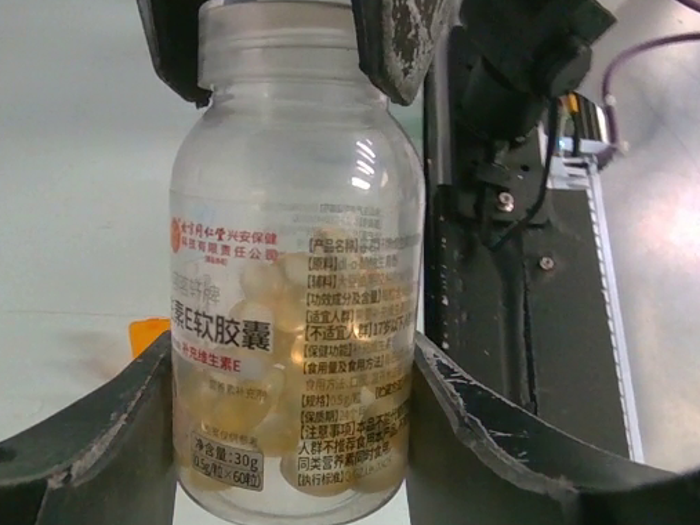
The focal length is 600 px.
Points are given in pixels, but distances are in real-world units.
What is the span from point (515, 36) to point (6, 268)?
1.224ft

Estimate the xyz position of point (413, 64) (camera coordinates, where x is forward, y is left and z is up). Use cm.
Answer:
(10.7, -1.1, 3.5)

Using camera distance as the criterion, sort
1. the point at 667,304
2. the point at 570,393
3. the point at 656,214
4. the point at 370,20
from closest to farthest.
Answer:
the point at 370,20
the point at 570,393
the point at 667,304
the point at 656,214

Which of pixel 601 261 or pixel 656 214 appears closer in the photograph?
pixel 601 261

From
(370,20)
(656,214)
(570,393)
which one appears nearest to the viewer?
(370,20)

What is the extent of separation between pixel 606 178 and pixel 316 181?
449 mm

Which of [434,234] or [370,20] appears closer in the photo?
[370,20]

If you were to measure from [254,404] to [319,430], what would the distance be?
0.040 ft

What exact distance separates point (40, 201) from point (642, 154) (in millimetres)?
479

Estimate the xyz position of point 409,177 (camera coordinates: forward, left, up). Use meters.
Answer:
(0.111, -0.011, 0.016)

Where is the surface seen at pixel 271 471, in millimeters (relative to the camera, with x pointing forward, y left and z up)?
(104, 14, -37)

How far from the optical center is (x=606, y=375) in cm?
41.2

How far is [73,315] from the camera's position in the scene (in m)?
0.39

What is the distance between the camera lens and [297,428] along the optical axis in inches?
4.05

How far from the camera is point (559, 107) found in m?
0.51

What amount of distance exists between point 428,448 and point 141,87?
45.0cm

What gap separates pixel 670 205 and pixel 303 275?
0.47 meters

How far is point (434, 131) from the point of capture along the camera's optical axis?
488 mm

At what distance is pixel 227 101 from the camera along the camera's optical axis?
0.344ft

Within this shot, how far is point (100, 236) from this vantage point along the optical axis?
1.360ft

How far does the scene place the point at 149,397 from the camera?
0.10m

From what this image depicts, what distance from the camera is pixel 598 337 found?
42.4 cm

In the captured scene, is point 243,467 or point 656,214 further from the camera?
point 656,214
